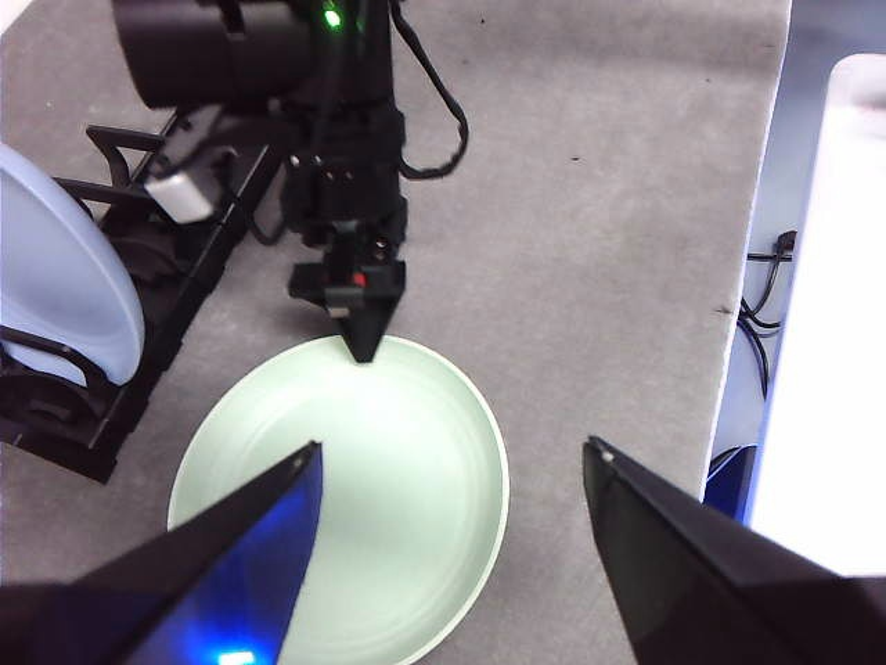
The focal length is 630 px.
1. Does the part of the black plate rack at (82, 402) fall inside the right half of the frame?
no
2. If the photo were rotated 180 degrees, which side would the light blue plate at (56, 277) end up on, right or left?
right
